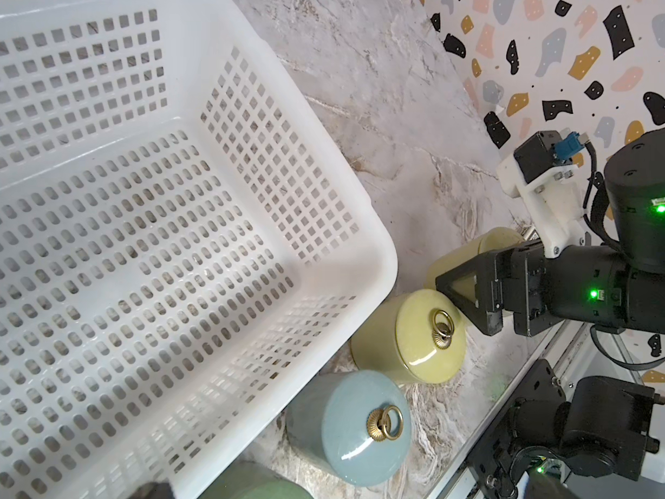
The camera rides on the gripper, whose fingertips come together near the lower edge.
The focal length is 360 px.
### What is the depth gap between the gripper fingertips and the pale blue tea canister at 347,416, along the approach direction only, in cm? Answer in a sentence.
The forward distance from the fingertips along the approach axis to the pale blue tea canister at 347,416 is 13.5 centimetres.

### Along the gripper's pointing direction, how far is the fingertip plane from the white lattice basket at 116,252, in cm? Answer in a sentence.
To be level with the white lattice basket at 116,252, the gripper must still advance 20.7 centimetres.

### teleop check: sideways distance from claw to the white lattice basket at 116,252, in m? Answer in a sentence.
The side-to-side move that centers the gripper on the white lattice basket at 116,252 is 0.185 metres to the left.

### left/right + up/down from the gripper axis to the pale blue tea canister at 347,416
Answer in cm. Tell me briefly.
You'd move 0.3 centimetres to the left and 10.9 centimetres down.

